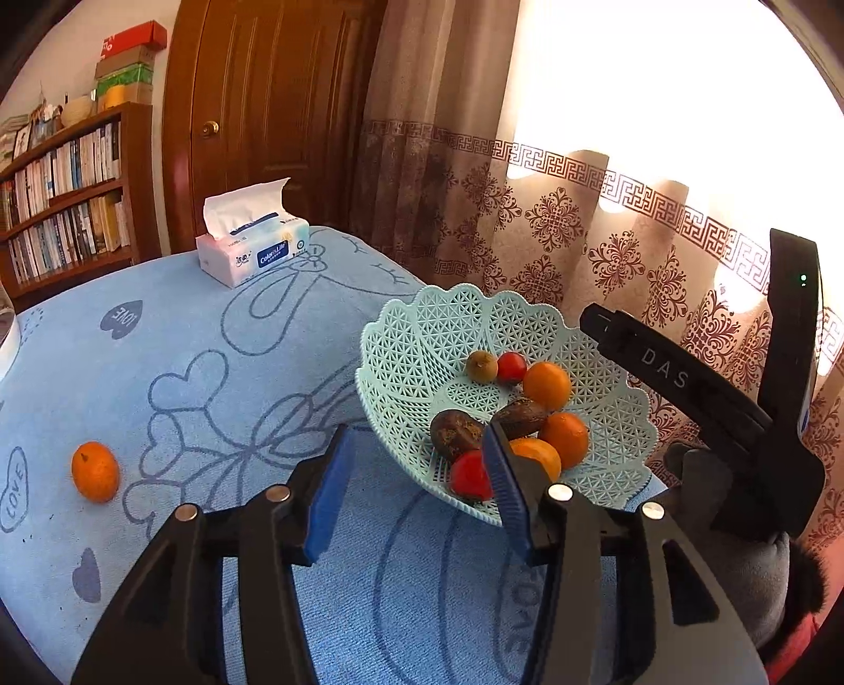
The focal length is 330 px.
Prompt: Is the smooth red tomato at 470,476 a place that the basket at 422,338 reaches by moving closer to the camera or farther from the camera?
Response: closer

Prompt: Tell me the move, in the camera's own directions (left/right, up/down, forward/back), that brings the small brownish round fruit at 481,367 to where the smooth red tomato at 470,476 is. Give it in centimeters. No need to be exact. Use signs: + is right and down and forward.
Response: (-2, +5, -10)

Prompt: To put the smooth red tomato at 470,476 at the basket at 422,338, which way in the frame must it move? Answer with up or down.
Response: up

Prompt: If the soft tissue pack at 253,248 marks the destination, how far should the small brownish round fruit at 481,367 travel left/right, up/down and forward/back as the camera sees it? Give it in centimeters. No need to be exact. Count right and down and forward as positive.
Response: (-24, -13, +7)

